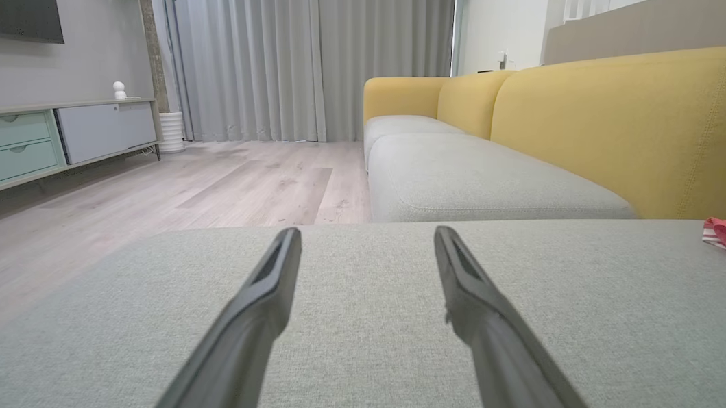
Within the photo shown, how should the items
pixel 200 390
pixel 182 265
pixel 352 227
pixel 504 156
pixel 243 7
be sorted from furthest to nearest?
pixel 243 7, pixel 504 156, pixel 352 227, pixel 182 265, pixel 200 390

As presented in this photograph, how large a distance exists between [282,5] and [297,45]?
15.91 inches

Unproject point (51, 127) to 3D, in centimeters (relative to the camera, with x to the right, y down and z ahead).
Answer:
(-166.5, -41.0, 174.2)

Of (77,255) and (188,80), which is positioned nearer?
(77,255)

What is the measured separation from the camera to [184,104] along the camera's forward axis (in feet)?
11.928

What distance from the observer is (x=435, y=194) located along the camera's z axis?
2.406ft

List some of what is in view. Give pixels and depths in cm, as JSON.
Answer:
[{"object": "TV cabinet", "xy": [16, 144], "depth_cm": 155.3}]

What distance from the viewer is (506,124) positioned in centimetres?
150.6

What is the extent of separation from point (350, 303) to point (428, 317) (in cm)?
7.1

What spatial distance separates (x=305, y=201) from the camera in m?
1.752

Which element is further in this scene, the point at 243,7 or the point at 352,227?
the point at 243,7

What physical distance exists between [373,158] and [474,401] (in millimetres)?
1273

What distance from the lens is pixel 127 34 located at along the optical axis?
2.812 metres

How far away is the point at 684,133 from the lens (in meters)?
0.659

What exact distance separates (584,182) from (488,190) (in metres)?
0.295

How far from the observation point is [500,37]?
2.279m

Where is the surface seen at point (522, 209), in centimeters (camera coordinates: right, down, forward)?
(33.4, 1.2, 69.4)

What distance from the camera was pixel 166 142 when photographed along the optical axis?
2969 mm
